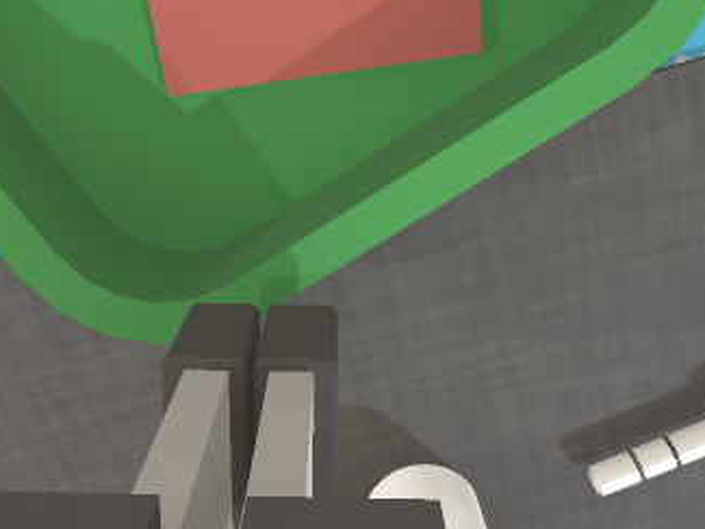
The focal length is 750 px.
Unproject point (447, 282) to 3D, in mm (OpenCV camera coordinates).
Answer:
(18, 4, 144)

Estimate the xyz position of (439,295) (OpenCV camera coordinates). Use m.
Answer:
(0.017, 0.006, 0.145)

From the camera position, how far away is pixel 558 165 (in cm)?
13.7

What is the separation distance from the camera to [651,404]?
0.513ft

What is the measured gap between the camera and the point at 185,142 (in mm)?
129

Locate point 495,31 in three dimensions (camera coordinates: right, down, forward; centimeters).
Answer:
(2.4, -3.9, 12.5)

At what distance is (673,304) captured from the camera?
5.84 inches

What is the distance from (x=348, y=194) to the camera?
0.118 meters

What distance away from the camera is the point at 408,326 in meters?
0.147

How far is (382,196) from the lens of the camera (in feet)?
0.361

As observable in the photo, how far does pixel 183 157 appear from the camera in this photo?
0.427ft

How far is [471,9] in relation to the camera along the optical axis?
122 mm
